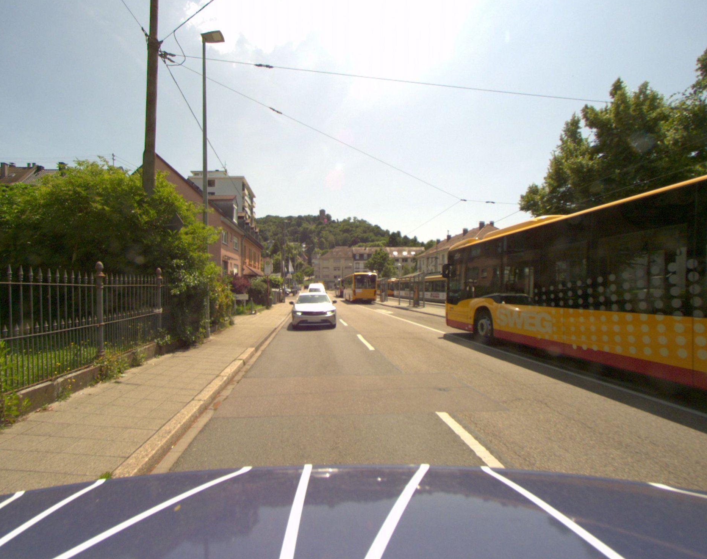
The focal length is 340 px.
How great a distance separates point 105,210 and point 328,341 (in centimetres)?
703

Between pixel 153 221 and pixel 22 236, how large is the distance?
128 inches

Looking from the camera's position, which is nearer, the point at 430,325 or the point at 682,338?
the point at 682,338

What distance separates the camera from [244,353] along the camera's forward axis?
8378 millimetres

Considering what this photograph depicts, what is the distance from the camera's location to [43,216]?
22.6ft

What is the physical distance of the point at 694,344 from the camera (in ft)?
15.2

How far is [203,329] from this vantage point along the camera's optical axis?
8.84m

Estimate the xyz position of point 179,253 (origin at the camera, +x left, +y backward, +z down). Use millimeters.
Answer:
(4126, -7643, -601)

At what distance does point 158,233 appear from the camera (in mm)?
8044

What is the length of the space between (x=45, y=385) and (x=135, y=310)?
13.2 feet

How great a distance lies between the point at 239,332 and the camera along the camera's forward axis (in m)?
12.0

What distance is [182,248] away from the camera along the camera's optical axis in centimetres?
768

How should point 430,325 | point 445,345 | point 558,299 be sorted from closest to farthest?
point 558,299, point 445,345, point 430,325

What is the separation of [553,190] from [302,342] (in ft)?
72.2

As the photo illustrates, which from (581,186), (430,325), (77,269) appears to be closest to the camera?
(77,269)

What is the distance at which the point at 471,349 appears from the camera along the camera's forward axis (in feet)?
32.2

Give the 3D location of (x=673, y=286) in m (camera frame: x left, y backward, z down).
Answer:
(-3.86, -4.81, 0.09)

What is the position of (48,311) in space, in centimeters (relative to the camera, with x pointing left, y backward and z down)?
(833, -830, 87)

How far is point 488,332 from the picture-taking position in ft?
30.9

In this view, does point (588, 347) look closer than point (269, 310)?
Yes

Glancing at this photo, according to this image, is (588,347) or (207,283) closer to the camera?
(588,347)

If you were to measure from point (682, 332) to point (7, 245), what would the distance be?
12741 mm

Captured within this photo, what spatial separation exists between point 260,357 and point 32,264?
6.07 meters
